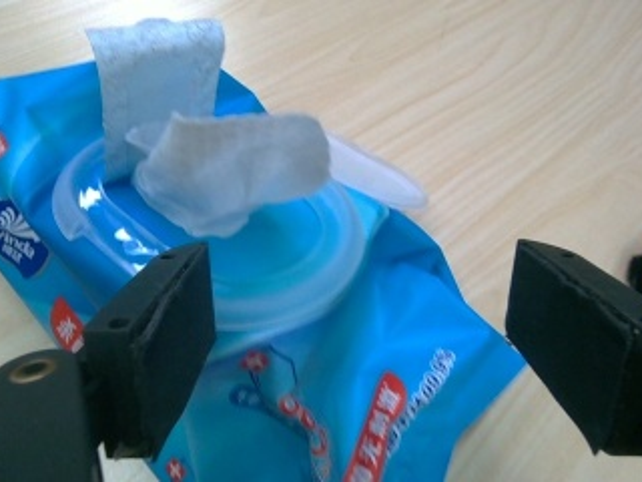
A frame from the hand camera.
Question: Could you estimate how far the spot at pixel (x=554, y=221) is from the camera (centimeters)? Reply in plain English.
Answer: In camera coordinates, the spot at pixel (x=554, y=221) has a depth of 23.6 centimeters.

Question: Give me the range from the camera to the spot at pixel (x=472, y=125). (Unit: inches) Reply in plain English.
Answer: Relative to the camera, the spot at pixel (x=472, y=125) sits at a depth of 10.4 inches.

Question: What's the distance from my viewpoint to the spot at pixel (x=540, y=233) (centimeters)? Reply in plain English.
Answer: The spot at pixel (x=540, y=233) sits 23.1 centimeters from the camera.

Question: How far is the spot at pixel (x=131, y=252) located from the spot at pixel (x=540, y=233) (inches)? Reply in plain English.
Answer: The distance from the spot at pixel (x=131, y=252) to the spot at pixel (x=540, y=233) is 8.0 inches.

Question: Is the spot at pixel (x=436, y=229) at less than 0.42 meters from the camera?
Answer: Yes.

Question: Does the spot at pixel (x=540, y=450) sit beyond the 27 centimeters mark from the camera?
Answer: No.

